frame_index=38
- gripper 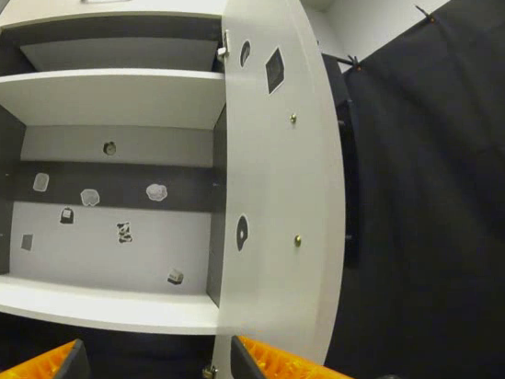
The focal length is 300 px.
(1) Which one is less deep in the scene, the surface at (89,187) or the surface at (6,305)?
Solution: The surface at (6,305).
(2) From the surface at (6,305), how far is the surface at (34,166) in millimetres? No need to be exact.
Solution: 450 millimetres.
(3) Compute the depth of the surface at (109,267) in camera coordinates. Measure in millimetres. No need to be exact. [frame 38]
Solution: 619 millimetres.
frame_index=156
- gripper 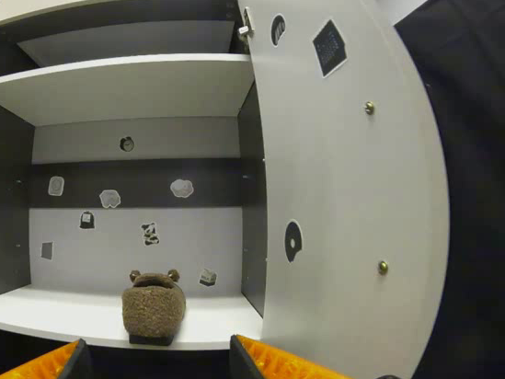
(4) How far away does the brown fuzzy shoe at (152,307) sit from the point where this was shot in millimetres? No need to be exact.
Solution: 312 millimetres.
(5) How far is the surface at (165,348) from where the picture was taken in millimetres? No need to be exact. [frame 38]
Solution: 610 millimetres.
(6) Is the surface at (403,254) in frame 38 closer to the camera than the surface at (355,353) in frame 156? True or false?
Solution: False.
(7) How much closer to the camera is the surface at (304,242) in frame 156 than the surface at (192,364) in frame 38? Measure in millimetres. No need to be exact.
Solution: 311 millimetres.
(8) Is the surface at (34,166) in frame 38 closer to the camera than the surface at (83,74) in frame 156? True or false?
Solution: False.
